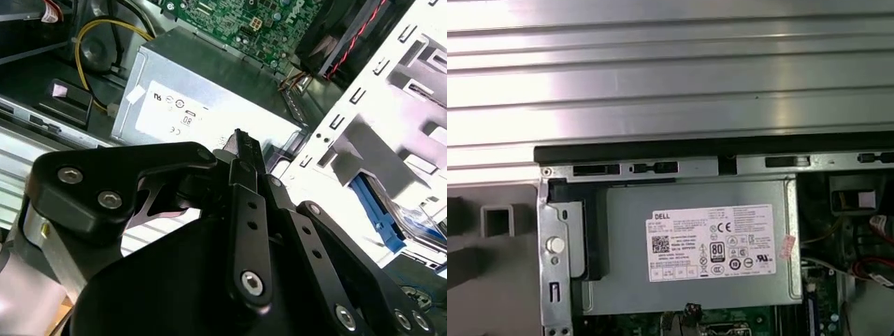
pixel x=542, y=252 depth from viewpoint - 20 centimetres.
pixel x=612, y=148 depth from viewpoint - 21 centimetres.
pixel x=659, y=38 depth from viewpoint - 39 centimetres.
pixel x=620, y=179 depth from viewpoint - 21 centimetres.
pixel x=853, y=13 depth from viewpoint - 41 centimetres.
